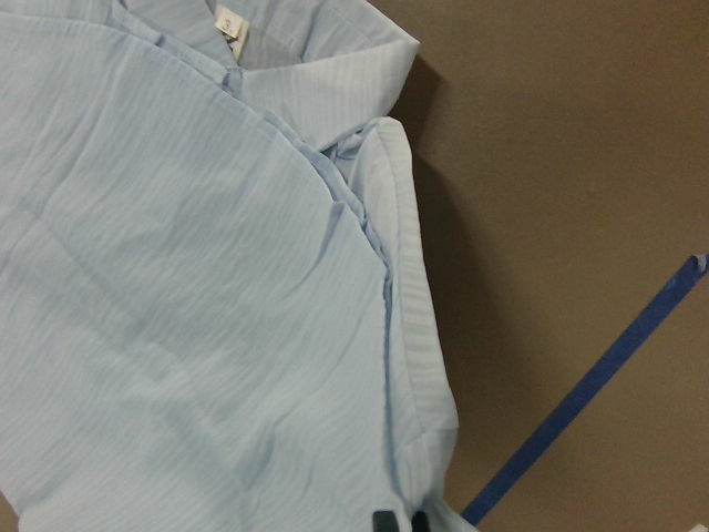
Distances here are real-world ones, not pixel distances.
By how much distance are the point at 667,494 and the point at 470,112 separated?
0.21 meters

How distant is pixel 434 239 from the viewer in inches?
10.71

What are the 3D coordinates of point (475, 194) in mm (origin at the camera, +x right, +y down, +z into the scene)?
(62, -36, 264)

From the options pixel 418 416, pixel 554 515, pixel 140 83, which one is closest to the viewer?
pixel 418 416

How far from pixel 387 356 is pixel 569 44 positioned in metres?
0.17

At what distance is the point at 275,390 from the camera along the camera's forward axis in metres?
0.30

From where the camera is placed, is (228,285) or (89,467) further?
(89,467)

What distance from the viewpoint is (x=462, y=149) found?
0.865 ft

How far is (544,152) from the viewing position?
253 mm

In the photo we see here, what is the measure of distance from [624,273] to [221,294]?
22.1 cm

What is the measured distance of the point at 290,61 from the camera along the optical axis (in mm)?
286

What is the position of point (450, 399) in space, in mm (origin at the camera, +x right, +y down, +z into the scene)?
(31, 44, 167)

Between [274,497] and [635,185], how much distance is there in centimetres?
24.7

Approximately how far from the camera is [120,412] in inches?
13.37

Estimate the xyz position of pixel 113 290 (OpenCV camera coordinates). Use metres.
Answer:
(-0.159, 0.017, 0.335)

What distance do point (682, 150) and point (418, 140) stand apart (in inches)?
4.87

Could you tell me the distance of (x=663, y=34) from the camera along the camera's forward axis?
0.23m

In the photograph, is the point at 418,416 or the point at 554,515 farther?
the point at 554,515

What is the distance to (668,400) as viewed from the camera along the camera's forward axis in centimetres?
24.6

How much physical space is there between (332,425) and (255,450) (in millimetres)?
87

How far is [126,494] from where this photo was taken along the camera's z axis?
33.4 centimetres

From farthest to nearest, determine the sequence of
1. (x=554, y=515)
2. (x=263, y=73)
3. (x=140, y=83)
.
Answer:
1. (x=140, y=83)
2. (x=263, y=73)
3. (x=554, y=515)
